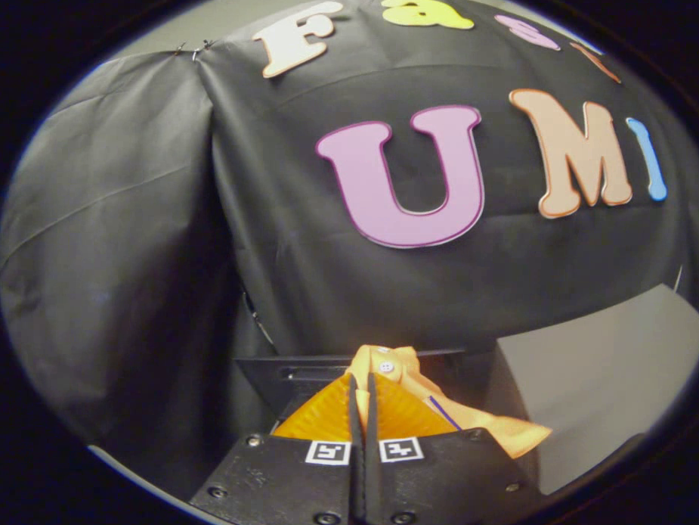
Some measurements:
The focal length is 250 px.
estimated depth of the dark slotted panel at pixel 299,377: 328 mm
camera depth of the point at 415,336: 547 mm
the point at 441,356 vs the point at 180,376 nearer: The point at 441,356
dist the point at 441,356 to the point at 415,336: 284 mm
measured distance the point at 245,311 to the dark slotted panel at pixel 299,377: 259 mm
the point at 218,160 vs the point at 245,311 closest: The point at 218,160
